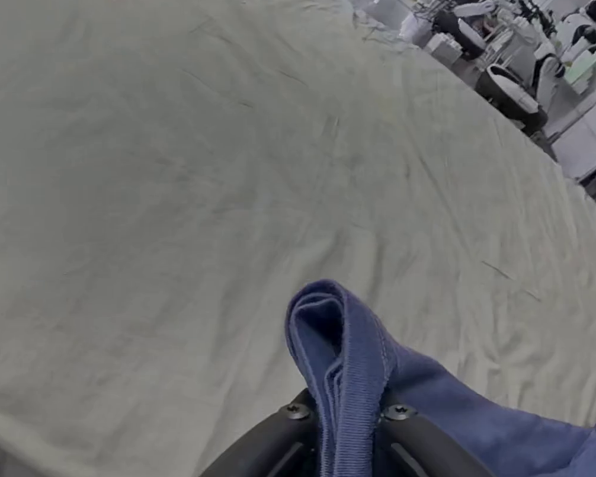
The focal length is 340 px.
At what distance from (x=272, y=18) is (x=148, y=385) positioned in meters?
0.56

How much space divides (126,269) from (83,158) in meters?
0.10

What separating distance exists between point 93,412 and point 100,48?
35.5 centimetres

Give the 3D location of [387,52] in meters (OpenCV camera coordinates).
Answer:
(0.179, -0.402, 0.636)

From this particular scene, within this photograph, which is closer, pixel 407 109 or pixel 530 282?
pixel 530 282

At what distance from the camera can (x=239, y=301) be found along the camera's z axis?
0.23 metres

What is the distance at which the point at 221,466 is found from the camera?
2.58 inches

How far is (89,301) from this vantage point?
185mm

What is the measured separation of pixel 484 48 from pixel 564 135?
1.34m

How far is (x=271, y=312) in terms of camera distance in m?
0.23

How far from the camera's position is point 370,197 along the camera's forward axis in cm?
34.6

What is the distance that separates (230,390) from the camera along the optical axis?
0.634 feet

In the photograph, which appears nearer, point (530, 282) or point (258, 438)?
point (258, 438)

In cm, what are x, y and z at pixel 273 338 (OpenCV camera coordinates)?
(-1.8, 6.7, 22.3)

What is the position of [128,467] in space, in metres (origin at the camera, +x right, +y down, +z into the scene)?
(-0.098, 0.123, 0.145)

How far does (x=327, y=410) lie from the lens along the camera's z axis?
3.44 inches

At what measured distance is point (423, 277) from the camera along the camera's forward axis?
31.6 centimetres

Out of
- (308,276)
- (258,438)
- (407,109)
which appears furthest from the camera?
(407,109)

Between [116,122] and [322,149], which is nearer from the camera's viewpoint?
[116,122]

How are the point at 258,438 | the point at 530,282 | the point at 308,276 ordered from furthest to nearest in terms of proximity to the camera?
1. the point at 530,282
2. the point at 308,276
3. the point at 258,438

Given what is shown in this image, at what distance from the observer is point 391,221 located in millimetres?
340

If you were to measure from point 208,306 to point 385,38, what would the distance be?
29.99 inches

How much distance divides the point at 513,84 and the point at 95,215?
3.13 metres
